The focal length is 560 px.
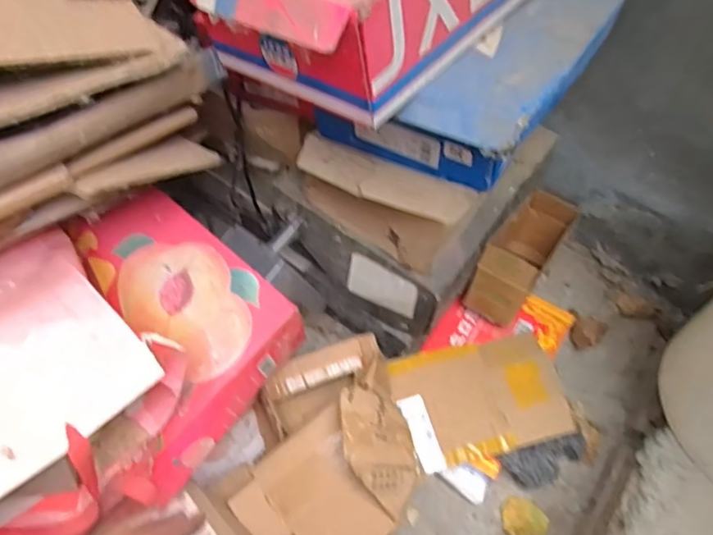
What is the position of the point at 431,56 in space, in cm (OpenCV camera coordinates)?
(7.0, -19.6, 51.7)

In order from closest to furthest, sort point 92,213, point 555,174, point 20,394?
1. point 20,394
2. point 92,213
3. point 555,174

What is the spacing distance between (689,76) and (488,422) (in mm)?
535

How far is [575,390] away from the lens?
0.85 metres

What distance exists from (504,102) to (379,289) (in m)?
0.31

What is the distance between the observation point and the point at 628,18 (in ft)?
2.52

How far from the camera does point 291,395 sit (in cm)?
75.3

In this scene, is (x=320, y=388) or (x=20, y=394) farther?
(x=320, y=388)

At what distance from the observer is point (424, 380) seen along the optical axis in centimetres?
80.4

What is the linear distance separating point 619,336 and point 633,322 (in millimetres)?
43

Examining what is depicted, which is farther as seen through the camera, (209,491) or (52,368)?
(209,491)

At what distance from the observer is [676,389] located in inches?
27.32

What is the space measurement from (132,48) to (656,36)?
26.11 inches

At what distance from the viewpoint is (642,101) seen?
79.1 cm

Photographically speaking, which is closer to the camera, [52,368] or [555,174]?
[52,368]

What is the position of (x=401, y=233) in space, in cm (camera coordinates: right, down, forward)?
(5.4, -4.1, 67.9)

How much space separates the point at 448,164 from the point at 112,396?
403mm

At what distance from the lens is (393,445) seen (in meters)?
0.70

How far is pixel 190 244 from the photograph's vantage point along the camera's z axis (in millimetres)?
697

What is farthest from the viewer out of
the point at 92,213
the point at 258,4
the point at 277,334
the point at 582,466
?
the point at 582,466

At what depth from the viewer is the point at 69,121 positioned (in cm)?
49.9

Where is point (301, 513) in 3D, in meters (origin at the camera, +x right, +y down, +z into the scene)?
(-0.070, 0.313, 0.710)

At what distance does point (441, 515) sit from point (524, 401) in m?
0.19
